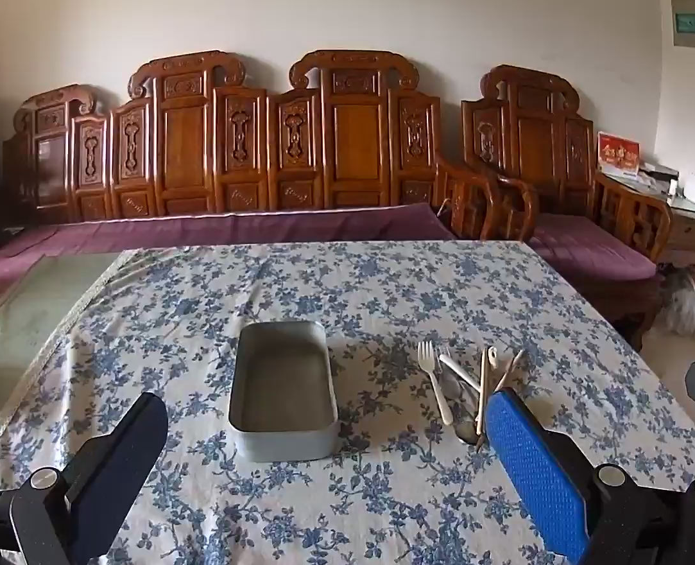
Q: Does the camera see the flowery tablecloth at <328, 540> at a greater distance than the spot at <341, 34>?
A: no
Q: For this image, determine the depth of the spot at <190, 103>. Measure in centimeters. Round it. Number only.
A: 141
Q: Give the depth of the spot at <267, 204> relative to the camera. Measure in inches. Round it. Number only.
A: 61
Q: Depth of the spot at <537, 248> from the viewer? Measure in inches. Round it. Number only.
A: 46
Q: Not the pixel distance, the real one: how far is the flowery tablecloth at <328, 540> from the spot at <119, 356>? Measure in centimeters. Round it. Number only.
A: 44
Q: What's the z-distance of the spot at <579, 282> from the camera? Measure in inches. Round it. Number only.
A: 44
